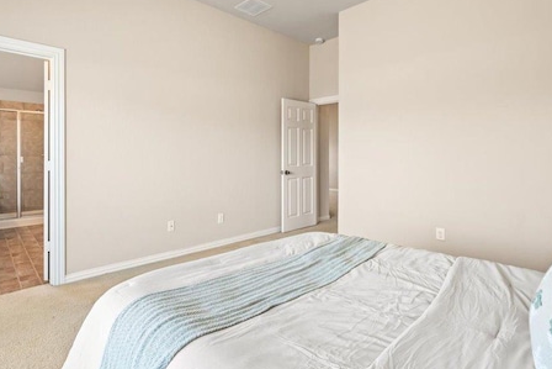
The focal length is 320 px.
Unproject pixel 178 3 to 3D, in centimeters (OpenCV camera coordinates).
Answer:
(-111, -205, 345)

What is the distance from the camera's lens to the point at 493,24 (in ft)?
9.62

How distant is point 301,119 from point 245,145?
3.82 ft

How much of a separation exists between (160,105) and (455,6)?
307 centimetres

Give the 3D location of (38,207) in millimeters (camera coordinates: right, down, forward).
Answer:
(-4286, 415, 5522)

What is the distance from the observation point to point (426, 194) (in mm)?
3399

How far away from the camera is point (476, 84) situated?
3061 millimetres

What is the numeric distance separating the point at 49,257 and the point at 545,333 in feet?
10.8

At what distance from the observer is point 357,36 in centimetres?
376

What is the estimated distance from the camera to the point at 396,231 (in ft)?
11.8

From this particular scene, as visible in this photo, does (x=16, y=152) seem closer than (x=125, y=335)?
No

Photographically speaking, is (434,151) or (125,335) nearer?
(125,335)

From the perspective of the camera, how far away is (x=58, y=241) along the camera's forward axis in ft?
9.02

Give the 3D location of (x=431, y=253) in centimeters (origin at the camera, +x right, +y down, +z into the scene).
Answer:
(86, 38, 191)

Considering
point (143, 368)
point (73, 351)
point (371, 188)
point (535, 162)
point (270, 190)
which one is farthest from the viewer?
point (270, 190)

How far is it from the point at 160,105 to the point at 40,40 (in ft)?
3.92

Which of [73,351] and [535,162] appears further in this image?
[535,162]

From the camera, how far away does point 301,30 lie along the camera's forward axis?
4.52 m

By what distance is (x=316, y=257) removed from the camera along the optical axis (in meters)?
1.76

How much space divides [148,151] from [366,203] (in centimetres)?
250

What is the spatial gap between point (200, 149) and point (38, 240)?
2680 millimetres

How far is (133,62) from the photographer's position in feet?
10.2

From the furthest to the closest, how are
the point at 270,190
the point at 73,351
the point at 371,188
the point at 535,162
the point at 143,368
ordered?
1. the point at 270,190
2. the point at 371,188
3. the point at 535,162
4. the point at 73,351
5. the point at 143,368
